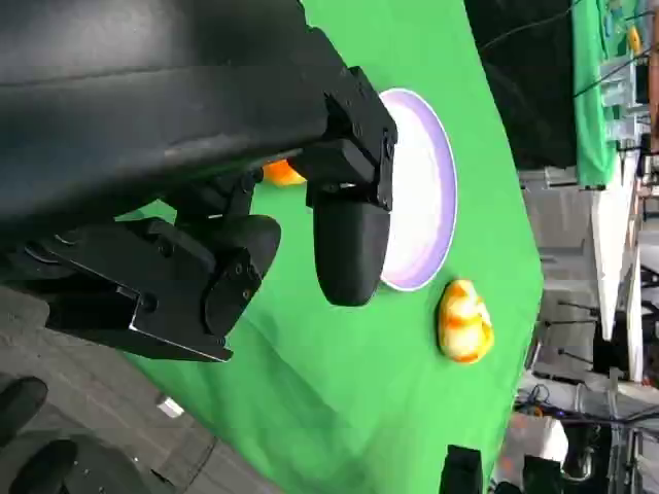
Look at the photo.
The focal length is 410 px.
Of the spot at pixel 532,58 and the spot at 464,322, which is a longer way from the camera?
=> The spot at pixel 532,58
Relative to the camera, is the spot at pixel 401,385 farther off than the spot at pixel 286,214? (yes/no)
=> Yes
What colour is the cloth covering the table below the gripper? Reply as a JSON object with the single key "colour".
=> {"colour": "green"}
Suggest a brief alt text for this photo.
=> Robot gripper above a cloth-covered table
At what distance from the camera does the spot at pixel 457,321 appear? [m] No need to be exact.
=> Approximately 0.47 metres
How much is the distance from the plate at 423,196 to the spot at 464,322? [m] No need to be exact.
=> Approximately 0.16 metres
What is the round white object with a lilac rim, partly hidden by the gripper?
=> It is a plate.
